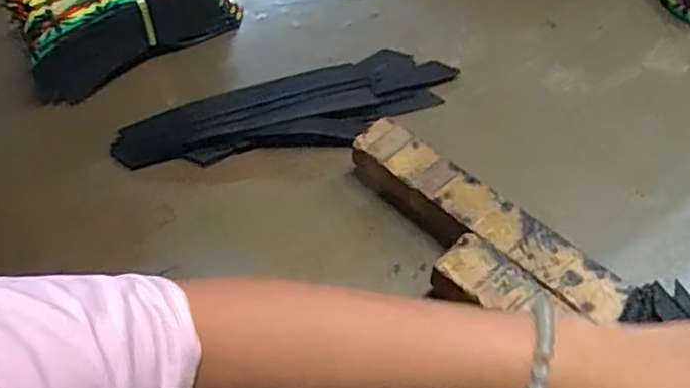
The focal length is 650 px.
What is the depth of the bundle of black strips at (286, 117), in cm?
52.9
